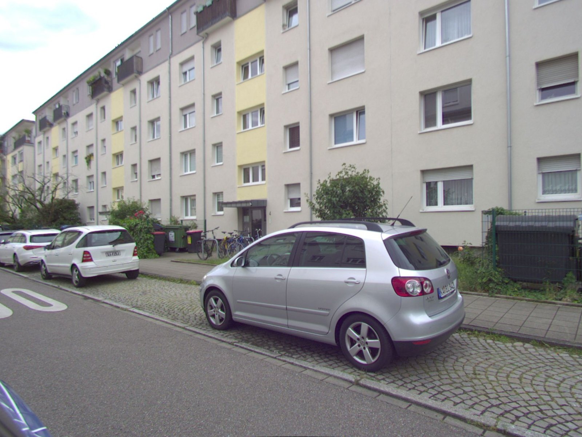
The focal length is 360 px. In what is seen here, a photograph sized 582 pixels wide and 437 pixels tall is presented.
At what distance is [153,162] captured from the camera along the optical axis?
25.9 metres

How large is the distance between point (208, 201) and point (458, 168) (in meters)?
13.8

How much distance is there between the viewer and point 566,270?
6001 mm

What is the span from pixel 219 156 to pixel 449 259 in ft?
59.6

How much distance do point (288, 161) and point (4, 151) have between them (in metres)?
61.4

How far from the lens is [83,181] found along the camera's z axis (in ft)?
113

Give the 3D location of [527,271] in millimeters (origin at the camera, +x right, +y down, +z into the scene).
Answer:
(4282, 931, 6500)

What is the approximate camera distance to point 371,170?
13.9 meters

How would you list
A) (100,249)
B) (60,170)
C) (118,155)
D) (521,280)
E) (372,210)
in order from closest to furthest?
(521,280), (100,249), (372,210), (118,155), (60,170)

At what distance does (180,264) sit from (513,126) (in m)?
11.8

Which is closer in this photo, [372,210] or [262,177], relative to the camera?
[372,210]

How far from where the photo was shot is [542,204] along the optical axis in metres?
10.2

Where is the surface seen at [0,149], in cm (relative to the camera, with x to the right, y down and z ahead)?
(-4413, -1029, 5599)

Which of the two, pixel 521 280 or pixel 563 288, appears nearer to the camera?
pixel 563 288

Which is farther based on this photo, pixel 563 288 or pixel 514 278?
pixel 514 278

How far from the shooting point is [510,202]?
418 inches

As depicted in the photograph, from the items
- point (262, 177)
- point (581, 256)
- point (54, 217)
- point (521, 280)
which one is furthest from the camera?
point (54, 217)

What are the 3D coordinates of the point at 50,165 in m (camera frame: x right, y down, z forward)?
(-26.91, -5.74, 41.09)

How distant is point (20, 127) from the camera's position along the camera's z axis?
50470 mm

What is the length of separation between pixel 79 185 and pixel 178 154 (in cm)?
1758

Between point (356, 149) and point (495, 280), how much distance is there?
8.69 meters

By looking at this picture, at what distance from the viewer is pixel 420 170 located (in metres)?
12.6

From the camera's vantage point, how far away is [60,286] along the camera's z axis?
1004 centimetres
